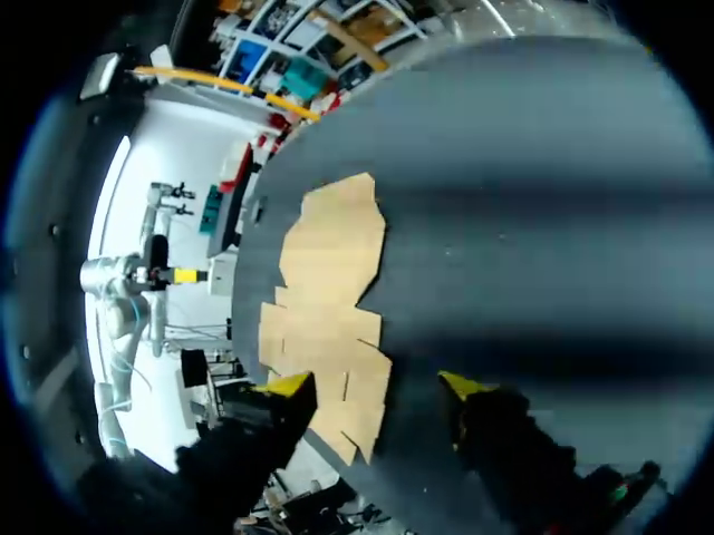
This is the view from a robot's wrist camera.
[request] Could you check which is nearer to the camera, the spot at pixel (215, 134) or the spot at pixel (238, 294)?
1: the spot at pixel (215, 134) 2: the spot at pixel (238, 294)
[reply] 2
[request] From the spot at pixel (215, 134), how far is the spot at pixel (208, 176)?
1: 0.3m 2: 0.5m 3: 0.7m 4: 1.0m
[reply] 3
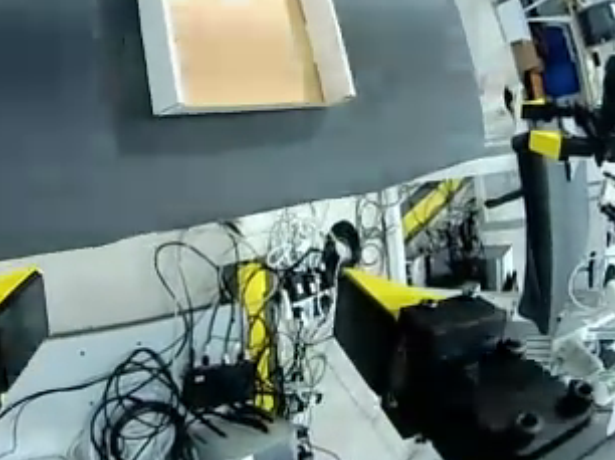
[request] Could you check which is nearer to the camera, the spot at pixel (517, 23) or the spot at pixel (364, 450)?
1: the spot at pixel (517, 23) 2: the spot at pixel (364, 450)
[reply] 2
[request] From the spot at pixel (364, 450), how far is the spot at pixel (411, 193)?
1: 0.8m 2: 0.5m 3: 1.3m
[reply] 3
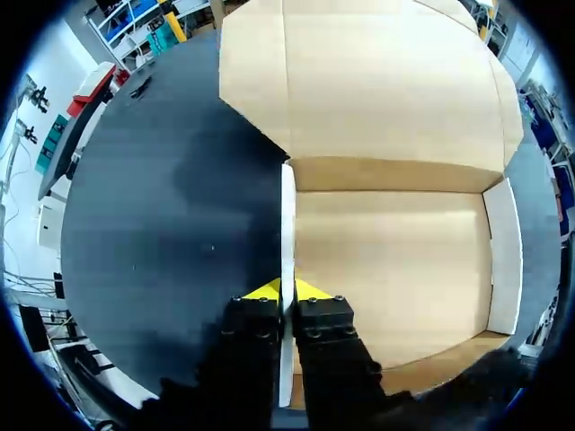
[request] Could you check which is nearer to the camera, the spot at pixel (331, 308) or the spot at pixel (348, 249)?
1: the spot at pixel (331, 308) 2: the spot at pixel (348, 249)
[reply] 1
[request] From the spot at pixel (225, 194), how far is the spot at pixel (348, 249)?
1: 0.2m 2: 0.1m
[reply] 2
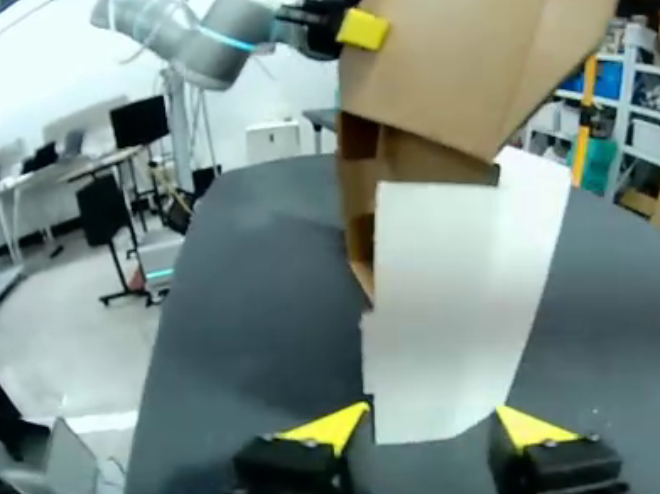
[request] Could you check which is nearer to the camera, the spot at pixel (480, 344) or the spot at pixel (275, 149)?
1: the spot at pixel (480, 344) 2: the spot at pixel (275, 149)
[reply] 1
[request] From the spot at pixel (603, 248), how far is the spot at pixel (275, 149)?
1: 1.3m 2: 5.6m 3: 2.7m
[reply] 3
